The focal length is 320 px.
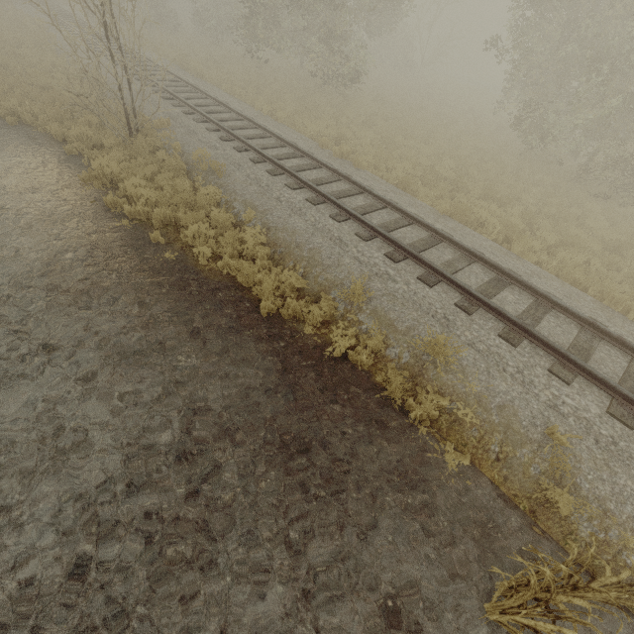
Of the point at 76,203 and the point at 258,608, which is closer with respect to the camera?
the point at 258,608

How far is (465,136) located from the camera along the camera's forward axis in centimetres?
1800

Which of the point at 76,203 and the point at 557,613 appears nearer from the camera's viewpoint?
the point at 557,613

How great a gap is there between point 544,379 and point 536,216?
315 inches

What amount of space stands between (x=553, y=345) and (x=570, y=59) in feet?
55.2

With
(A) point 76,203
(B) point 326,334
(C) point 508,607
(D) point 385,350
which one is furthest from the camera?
(A) point 76,203

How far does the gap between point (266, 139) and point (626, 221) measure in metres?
15.1

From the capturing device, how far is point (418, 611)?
371cm

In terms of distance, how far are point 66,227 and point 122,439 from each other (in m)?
5.93

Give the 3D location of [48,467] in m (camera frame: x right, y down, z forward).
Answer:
(-3.53, 1.97, 4.16)

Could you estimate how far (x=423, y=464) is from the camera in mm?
4914

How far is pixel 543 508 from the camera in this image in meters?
4.56

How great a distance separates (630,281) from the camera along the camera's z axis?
9.26 metres

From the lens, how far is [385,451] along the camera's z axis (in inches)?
195

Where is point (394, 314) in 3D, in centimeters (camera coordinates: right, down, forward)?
(156, -5, 636)

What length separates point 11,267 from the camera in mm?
6469

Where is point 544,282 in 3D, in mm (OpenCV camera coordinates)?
(5777, -868, 8055)

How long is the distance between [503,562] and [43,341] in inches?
306

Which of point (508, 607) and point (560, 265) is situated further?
point (560, 265)

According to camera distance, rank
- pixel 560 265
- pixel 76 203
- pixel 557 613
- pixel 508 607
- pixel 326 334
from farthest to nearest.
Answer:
pixel 560 265 > pixel 76 203 > pixel 326 334 > pixel 557 613 > pixel 508 607

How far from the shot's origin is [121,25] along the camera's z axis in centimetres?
2462

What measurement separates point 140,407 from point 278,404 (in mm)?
2124
